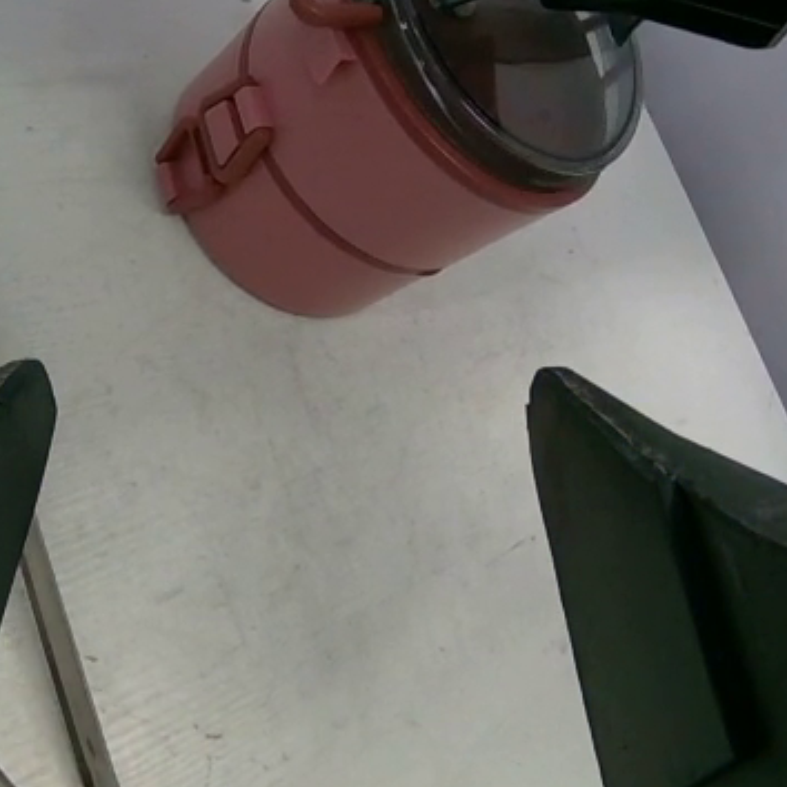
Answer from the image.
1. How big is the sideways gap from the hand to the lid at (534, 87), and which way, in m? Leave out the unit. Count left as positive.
-0.09
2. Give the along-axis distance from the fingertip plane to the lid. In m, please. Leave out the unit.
0.18
